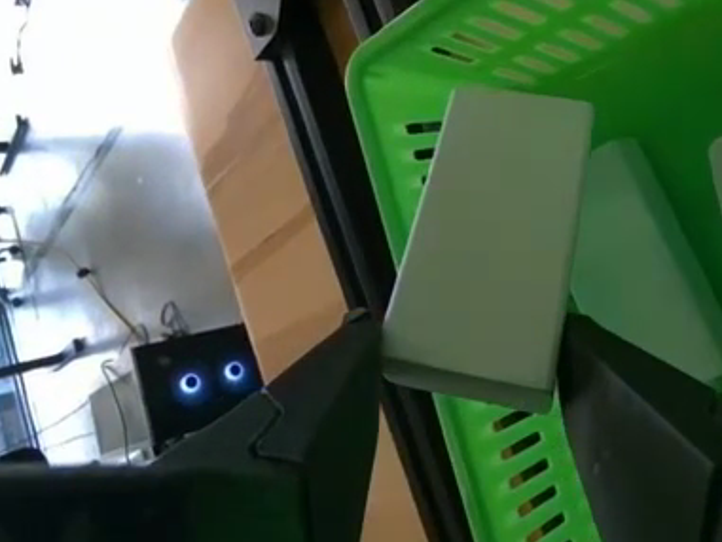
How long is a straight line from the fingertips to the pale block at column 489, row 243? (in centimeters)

2

